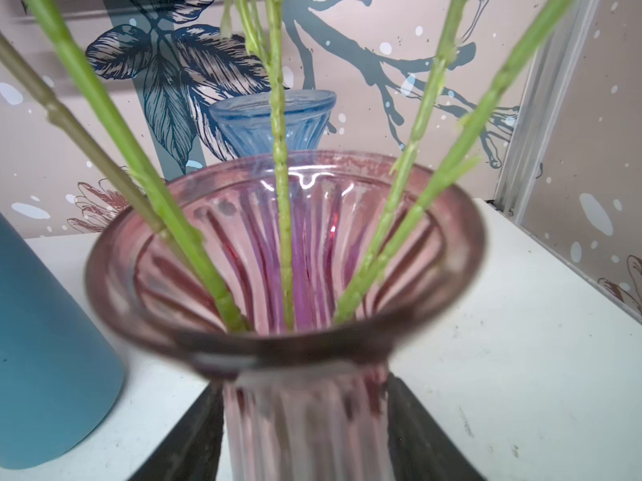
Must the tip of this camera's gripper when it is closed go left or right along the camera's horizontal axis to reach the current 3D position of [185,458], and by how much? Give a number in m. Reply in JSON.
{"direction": "left", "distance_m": 0.025}

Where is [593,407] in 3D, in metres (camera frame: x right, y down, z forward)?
(0.222, 0.128, 0.236)

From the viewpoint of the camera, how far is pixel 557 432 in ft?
0.729

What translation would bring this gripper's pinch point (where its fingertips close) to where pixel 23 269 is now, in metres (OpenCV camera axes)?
(-0.197, -0.030, 0.078)

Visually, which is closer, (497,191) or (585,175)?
(585,175)

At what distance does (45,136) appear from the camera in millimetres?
444

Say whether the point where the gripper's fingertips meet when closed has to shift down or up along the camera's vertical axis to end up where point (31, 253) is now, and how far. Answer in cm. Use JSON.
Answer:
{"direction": "up", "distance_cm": 4.0}

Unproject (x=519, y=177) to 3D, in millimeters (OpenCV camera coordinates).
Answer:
(363, -109, 516)

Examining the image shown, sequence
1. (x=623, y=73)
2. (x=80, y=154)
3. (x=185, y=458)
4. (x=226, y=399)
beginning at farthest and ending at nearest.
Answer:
(x=80, y=154) > (x=623, y=73) > (x=226, y=399) > (x=185, y=458)

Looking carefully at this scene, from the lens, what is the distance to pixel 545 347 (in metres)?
0.282

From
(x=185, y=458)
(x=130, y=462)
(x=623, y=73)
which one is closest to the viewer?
(x=185, y=458)

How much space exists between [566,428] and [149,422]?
0.345 m

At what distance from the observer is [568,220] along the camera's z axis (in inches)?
17.45

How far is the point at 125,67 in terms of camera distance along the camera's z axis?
0.409m

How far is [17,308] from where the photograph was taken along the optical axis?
16.8 centimetres

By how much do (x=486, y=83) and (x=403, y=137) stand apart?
5.80 inches

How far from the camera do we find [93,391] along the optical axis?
22.0cm

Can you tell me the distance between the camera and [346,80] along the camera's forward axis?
445 millimetres

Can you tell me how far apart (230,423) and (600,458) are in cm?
27.4

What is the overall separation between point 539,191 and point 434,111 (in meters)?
0.228

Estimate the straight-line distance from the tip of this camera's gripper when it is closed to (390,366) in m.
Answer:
0.199

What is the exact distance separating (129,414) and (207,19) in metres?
0.483

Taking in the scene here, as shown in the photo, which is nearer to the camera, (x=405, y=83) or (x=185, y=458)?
(x=185, y=458)

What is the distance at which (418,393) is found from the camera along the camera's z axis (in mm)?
248

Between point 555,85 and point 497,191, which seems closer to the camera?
point 555,85

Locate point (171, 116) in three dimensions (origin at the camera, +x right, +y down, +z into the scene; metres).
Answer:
(-0.258, -0.201, 0.449)

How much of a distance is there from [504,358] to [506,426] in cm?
6.4
